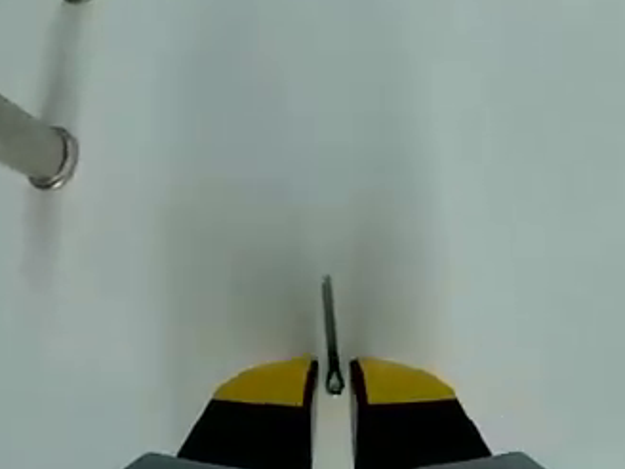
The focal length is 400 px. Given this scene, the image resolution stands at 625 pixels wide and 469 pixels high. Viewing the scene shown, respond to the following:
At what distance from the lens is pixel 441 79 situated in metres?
0.136

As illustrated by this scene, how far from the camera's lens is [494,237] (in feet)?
0.425

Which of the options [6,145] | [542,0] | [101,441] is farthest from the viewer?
[542,0]

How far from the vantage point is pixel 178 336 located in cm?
12.4

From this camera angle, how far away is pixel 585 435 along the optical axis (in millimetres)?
122

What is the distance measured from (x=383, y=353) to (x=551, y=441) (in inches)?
3.21

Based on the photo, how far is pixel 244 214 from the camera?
12.9 centimetres

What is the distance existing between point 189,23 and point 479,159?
0.396 ft

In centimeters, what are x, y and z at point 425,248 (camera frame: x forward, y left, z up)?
(12.9, -3.7, -0.5)

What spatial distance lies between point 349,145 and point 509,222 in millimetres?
63

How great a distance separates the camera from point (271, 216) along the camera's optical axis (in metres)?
0.129

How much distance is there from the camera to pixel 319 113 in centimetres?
13.3

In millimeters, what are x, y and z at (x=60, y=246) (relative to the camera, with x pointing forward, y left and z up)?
(126, 91, -7)

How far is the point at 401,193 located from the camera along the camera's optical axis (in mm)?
131

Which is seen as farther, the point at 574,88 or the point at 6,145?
the point at 574,88

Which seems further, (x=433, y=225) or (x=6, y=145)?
(x=433, y=225)

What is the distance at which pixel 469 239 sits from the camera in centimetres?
12.9

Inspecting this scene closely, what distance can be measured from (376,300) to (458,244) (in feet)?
0.108

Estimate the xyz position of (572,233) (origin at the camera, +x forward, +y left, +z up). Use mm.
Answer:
(130, -98, -3)

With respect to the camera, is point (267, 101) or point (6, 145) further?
point (267, 101)

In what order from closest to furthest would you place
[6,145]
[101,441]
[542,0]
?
[6,145] → [101,441] → [542,0]

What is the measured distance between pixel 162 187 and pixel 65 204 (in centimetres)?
4.0
